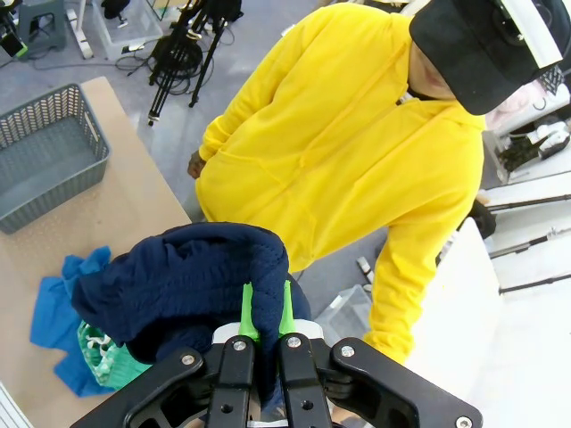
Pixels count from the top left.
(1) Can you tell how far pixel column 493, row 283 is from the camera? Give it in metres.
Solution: 1.522 m
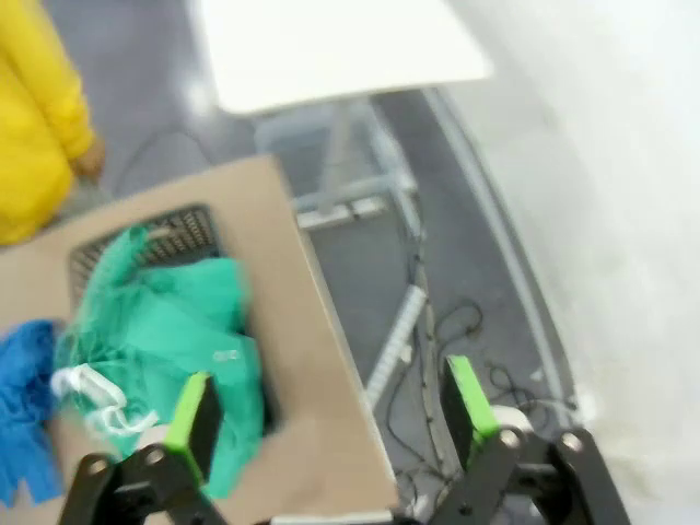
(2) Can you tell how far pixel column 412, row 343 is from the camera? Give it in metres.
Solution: 1.499 m
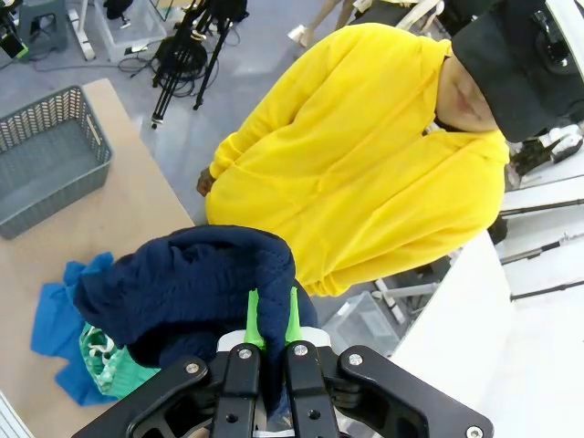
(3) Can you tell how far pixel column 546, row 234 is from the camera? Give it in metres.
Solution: 2.600 m
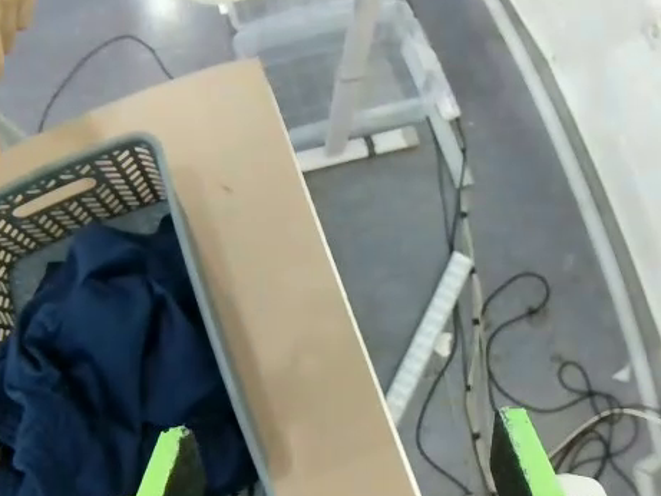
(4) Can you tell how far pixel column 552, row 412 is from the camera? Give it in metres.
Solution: 1.336 m
